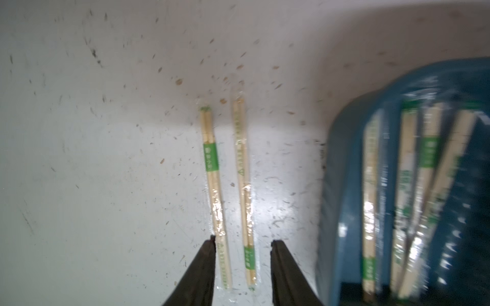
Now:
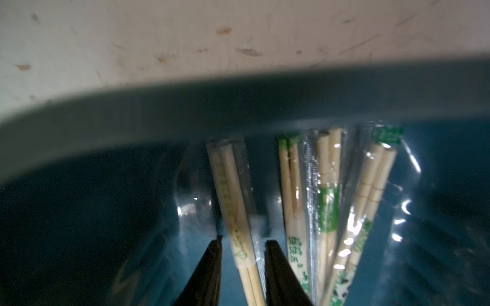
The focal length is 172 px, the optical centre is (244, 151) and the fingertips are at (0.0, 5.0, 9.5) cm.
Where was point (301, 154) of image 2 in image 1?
[416, 117]
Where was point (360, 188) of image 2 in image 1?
[451, 135]
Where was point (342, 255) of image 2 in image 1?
[438, 182]
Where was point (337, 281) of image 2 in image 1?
[433, 201]
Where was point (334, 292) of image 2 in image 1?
[431, 210]
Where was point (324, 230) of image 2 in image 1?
[426, 166]
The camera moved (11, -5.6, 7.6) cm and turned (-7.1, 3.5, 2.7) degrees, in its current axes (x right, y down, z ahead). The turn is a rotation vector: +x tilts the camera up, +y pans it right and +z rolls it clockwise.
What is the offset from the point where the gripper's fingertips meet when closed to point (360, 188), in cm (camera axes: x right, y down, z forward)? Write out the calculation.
Same point in image 1: (451, 135)
Lens distortion: small
With the camera's turn undone = (451, 135) rotated by (7.1, -3.5, -2.7) degrees = (430, 106)
Disparity in y = 106 - 188 = -82 px
Pixels from centre = 106 - 151 = -45 px
Depth = (focal length × move down - pixels from centre × move ahead) / disparity = (172 × (-5.6) - (-45) × 7.6) / (-82) = (-963.2 - (-342)) / (-82) = -621.2 / (-82) = 7.6 cm
Right of the camera = (x - centre x) × depth / focal length = (360 - 244) × 7.6 / 172 = 5.1 cm
Down from the camera = (y - centre y) × depth / focal length = (188 - 151) × 7.6 / 172 = 1.6 cm
From the fingertips = (right, down, depth) - fingertips = (5.1, 1.6, 7.6) - (0.0, 5.0, 9.5) = (5.1, -3.4, -1.9) cm
Would the fingertips close on that exact spot? no
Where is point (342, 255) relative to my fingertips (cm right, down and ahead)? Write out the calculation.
Same point in image 1: (438, 182)
Lens distortion: small
With the camera's turn undone = (438, 182) rotated by (7.1, -3.5, -2.7) degrees = (414, 151)
Disparity in y = 151 - 255 = -104 px
Pixels from centre = 151 - 151 = 0 px
Depth = (focal length × move down - pixels from centre × move ahead) / disparity = (172 × (-5.6) - 0 × 7.6) / (-104) = (-963.2 - 0) / (-104) = -963.2 / (-104) = 9.3 cm
Right of the camera ≈ 5.3 cm
Down from the camera ≈ 5.3 cm
From the fingertips = (right, down, depth) - fingertips = (5.3, 5.3, 9.3) - (0.0, 5.0, 9.5) = (5.3, 0.3, -0.2) cm
Would the fingertips close on that exact spot? no
